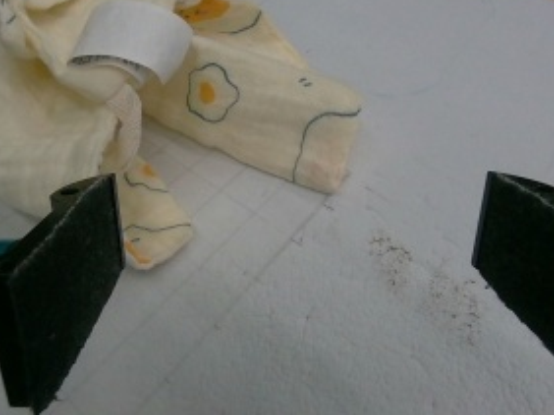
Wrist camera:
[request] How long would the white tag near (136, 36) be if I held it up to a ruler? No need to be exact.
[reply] 4 cm.
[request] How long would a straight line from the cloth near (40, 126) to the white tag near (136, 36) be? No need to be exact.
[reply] 5 cm.
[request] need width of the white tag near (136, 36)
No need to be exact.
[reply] 3 cm.
